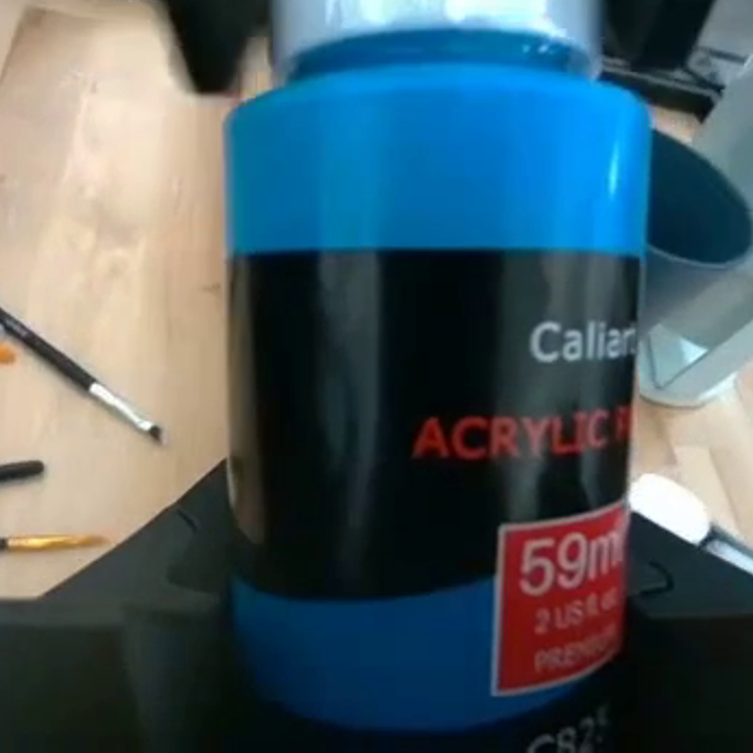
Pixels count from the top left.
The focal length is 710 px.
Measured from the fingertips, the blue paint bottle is 6 cm away.
